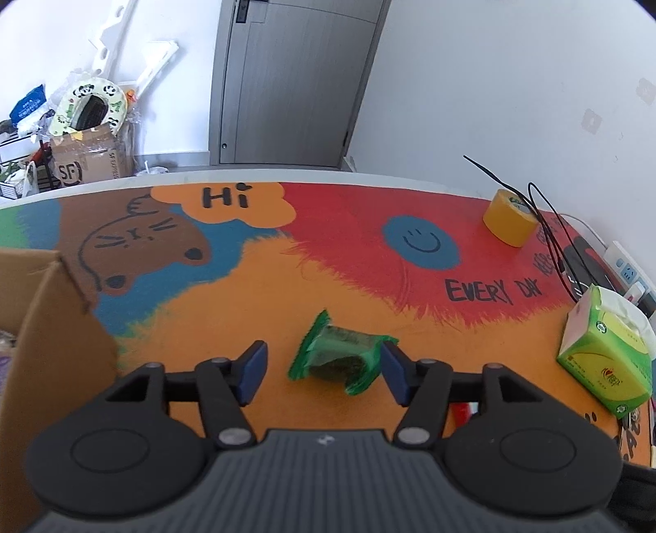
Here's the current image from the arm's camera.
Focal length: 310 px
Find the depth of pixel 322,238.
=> about 294 millimetres
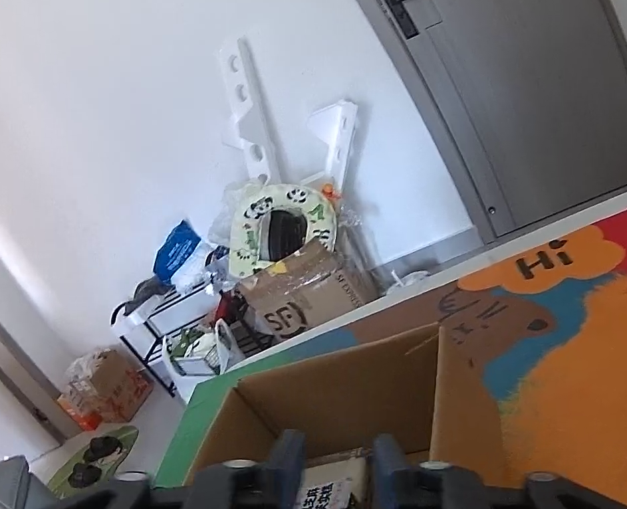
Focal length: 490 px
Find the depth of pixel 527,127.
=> about 1730 millimetres
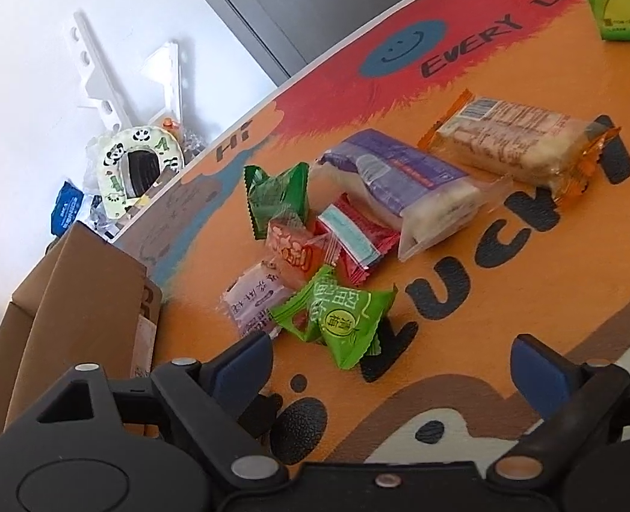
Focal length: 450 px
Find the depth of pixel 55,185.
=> about 1955 millimetres
